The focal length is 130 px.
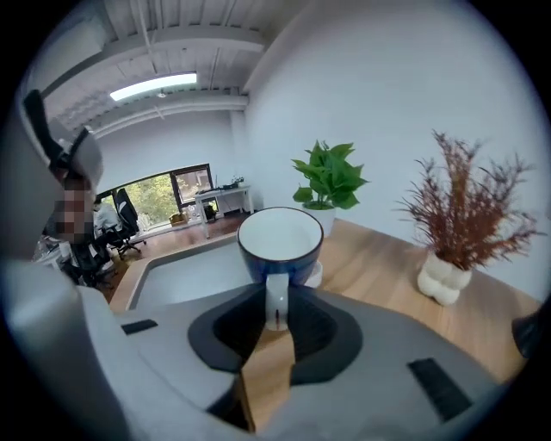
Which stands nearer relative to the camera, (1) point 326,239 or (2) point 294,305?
(2) point 294,305

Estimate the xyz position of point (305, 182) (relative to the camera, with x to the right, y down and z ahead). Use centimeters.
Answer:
(32.4, -38.8, 136.0)

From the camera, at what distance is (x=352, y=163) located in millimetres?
835

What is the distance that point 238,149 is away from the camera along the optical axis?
99.72 inches

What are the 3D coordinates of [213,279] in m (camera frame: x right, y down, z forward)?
(-0.128, 0.129, 0.242)

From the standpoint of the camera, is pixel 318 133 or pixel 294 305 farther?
pixel 318 133

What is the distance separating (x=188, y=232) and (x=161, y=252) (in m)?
0.77

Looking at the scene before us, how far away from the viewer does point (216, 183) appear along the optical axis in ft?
9.43

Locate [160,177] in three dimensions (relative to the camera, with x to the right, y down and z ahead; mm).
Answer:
(-2620, -935, 2318)

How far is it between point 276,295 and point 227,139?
10.685 ft

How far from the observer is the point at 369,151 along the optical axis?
696 millimetres

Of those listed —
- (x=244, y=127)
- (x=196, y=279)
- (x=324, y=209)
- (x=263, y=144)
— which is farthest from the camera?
(x=244, y=127)

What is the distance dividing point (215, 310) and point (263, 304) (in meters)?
0.04

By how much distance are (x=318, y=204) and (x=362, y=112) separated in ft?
2.77

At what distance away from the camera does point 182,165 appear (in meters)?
2.42

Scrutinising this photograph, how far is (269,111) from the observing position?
1.50 meters

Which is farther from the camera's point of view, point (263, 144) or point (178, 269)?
point (263, 144)

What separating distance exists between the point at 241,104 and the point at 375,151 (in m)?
2.56

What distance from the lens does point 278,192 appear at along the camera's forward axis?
1.90m

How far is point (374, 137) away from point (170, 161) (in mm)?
3467

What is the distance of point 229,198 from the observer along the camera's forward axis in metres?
3.09

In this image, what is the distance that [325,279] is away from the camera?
9.26 inches

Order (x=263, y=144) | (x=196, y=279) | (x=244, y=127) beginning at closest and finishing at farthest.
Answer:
1. (x=196, y=279)
2. (x=263, y=144)
3. (x=244, y=127)
